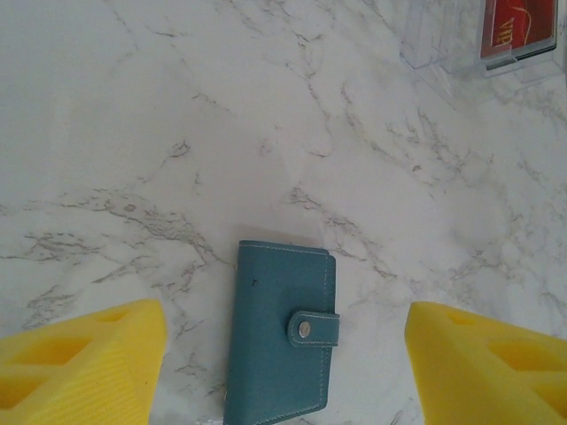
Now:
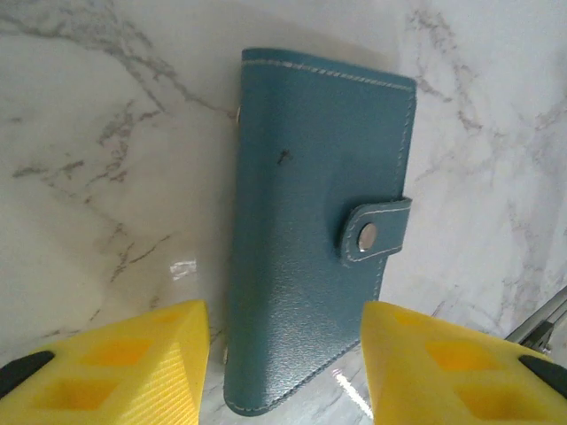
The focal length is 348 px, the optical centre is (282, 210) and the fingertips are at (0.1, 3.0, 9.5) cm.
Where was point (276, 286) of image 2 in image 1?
[251, 350]
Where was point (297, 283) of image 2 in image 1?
[264, 350]
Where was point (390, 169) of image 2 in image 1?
[319, 294]
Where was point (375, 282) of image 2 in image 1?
[320, 367]
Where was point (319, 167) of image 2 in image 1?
[273, 289]
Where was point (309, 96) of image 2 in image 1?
[267, 258]
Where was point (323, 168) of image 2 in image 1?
[275, 289]
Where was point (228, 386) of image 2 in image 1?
[224, 416]
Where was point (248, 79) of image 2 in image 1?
[240, 251]
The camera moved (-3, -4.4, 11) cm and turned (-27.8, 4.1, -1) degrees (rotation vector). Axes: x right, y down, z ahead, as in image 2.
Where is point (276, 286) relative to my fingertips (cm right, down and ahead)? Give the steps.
Match in image 1: (251, 350)
Lens distortion: small
Corrected for the turn = (251, 350) rotated by (27.8, -4.1, 1) degrees = (227, 174)
Disparity in y = 174 - 286 = -112 px
Pixels from centre = 174 - 210 = -36 px
Depth = (focal length * move down - pixels from centre * move ahead) / disparity = (348 * (-4.4) - (-36) * 11) / (-112) = (-1531.2 - (-396)) / (-112) = -1135.2 / (-112) = 10.1 cm
Right of the camera = (x - centre x) * depth / focal length = (276 - 282) * 10.1 / 348 = -0.2 cm
Down from the camera = (y - centre y) * depth / focal length = (286 - 210) * 10.1 / 348 = 2.2 cm
Offset = (right, down, depth) - fingertips = (-0.2, 2.2, 10.1) - (0.1, 3.0, 9.5) = (-0.3, -0.8, 0.6) cm
Is that point where the fingertips would close? maybe
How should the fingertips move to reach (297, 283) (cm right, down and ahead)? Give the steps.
Match in image 1: (264, 350)
Lens distortion: small
Corrected for the turn = (264, 350) rotated by (27.8, -4.1, 1) degrees = (240, 174)
Disparity in y = 174 - 283 = -109 px
Pixels from centre = 174 - 210 = -36 px
Depth = (focal length * move down - pixels from centre * move ahead) / disparity = (348 * (-4.4) - (-36) * 11) / (-109) = (-1531.2 - (-396)) / (-109) = -1135.2 / (-109) = 10.4 cm
Right of the camera = (x - centre x) * depth / focal length = (297 - 282) * 10.4 / 348 = 0.4 cm
Down from the camera = (y - centre y) * depth / focal length = (283 - 210) * 10.4 / 348 = 2.2 cm
Offset = (right, down, depth) - fingertips = (0.4, 2.2, 10.4) - (0.1, 3.0, 9.5) = (0.3, -0.8, 0.9) cm
Is that point where the fingertips would close? maybe
